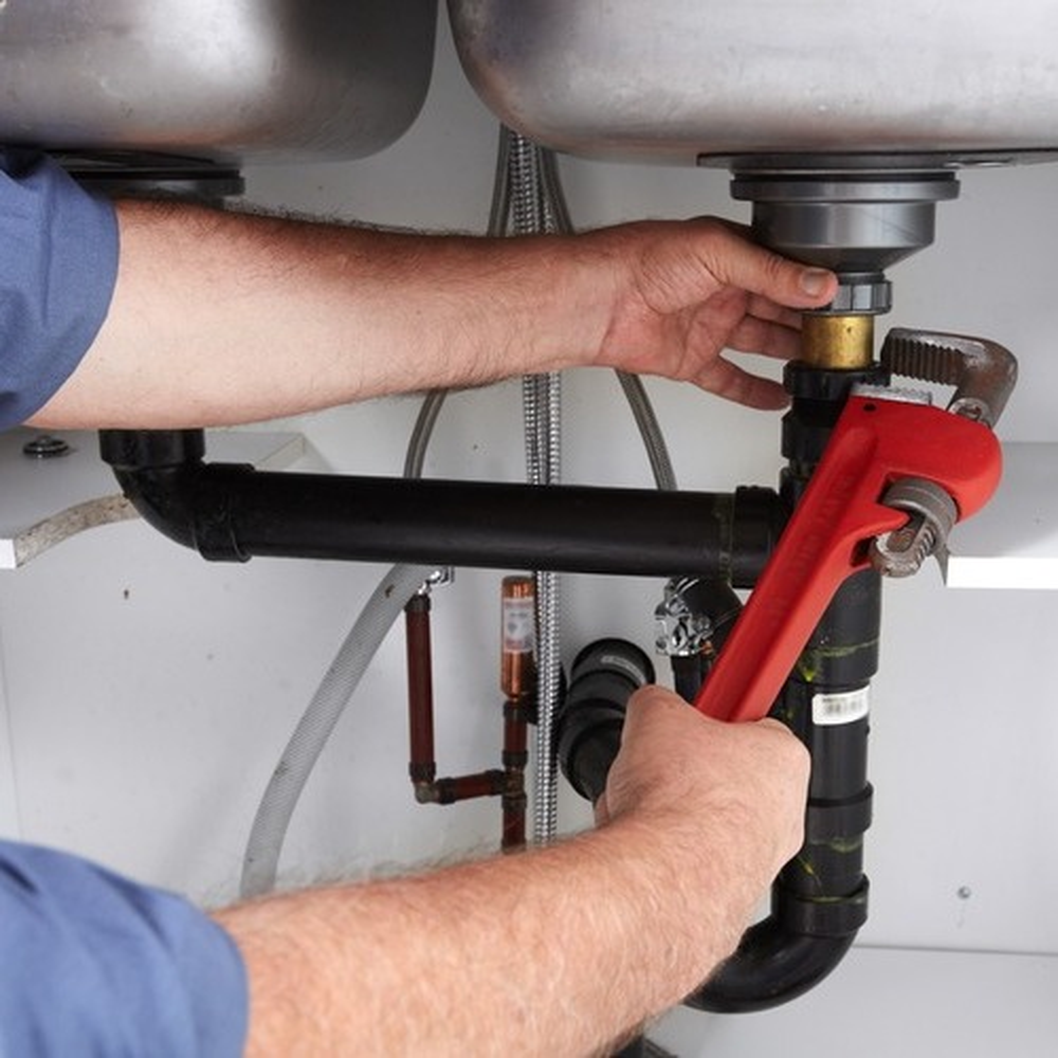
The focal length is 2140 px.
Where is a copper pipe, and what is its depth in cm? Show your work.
Position in the image: (420, 690)
Edges: (417, 595), (424, 781)
Apparent size = sqrt((424 - 417)^2 + (781 - 595)^2) = 186 px
True size: about 12.0 cm
Distance = focal length * true size / apparent size = 2140 * 12.0 / 186 = 138.1 cm
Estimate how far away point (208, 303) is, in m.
1.07
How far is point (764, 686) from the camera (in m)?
1.00
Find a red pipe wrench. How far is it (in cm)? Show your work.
Position in the image: (843, 536)
Edges: (703, 709), (944, 413)
Apparent size = sqrt((944 - 703)^2 + (709 - 413)^2) = 382 px
True size: about 18.0 cm
Distance = focal length * true size / apparent size = 2140 * 18.0 / 382 = 100.8 cm
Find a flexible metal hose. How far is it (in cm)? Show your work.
Position in the image: (538, 475)
Edges: (513, 132), (551, 836)
Apparent size = sqrt((551 - 513)^2 + (836 - 132)^2) = 705 px
True size: about 41.7 cm
Distance = focal length * true size / apparent size = 2140 * 41.7 / 705 = 126.6 cm
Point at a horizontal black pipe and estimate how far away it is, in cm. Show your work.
Position in the image: (439, 515)
Edges: (121, 483), (775, 540)
Apparent size = sqrt((775 - 121)^2 + (540 - 483)^2) = 656 px
True size: about 35.4 cm
Distance = focal length * true size / apparent size = 2140 * 35.4 / 656 = 115.5 cm
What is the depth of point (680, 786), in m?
0.94
